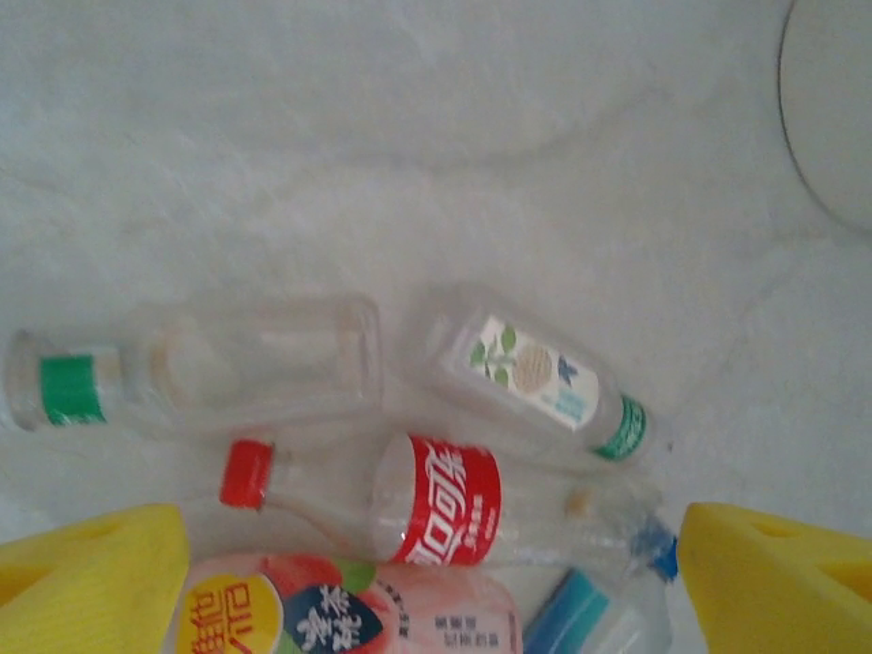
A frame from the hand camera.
**After swapping the green-banded bottle @ [206, 361] with the cola bottle @ [436, 499], is the cola bottle @ [436, 499] on the left or right side of the green-banded bottle @ [206, 361], as seen by the camera?**
Left

**For an observer opposite the camera and looking at it, does the pink bottle @ [356, 612] appear to the left of the leaf-label bottle @ [525, 368]?**
No

**Taking the top-left corner as the origin, which would have the minimum y pixel coordinate, the leaf-label bottle @ [525, 368] or the cola bottle @ [436, 499]?**
The leaf-label bottle

**When pixel columns are numbered from the left, which object has the smaller column index, the cola bottle @ [436, 499] or the green-banded bottle @ [206, 361]?**
The green-banded bottle

**From the viewpoint of someone standing in front of the camera but facing away from the lens, on which side, right or left, does the leaf-label bottle @ [525, 368] sit relative to the pink bottle @ [356, 612]?**
Right

